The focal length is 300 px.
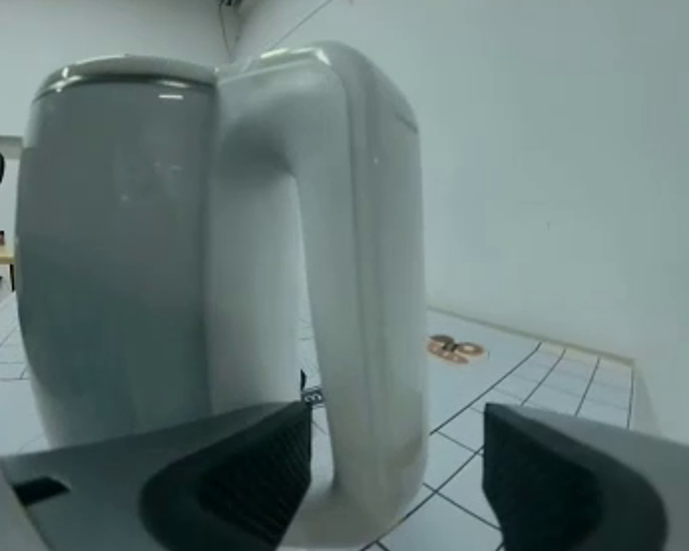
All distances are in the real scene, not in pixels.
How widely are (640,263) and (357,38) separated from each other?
1.255m

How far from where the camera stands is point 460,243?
0.762m

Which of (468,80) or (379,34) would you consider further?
(379,34)

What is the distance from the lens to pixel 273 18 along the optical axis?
5.392 feet

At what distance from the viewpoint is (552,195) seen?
564 millimetres

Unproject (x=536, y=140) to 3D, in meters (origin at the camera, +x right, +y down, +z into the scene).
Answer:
(0.444, -0.319, 0.575)

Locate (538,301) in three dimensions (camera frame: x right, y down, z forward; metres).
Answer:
(0.447, 0.066, 0.609)

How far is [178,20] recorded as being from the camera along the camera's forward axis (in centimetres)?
192.3

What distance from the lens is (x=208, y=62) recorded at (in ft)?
7.135

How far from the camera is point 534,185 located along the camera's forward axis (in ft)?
1.947

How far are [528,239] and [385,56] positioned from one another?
82.7 cm

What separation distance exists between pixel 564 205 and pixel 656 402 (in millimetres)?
480

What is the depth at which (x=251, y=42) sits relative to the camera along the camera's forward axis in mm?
1923

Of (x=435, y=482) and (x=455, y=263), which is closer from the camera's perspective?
(x=435, y=482)

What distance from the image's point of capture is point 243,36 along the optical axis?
2.076 m

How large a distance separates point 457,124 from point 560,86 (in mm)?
293

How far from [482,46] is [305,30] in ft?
3.722

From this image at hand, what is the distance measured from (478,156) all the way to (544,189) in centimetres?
20.1

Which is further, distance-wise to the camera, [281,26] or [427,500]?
[281,26]

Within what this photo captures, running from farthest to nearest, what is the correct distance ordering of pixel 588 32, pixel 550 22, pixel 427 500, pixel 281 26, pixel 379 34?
pixel 281 26
pixel 379 34
pixel 550 22
pixel 588 32
pixel 427 500

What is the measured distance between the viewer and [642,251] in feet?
1.397

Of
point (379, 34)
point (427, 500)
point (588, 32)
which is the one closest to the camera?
point (427, 500)

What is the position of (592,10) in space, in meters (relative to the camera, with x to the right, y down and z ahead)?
(0.558, -0.625, 0.406)
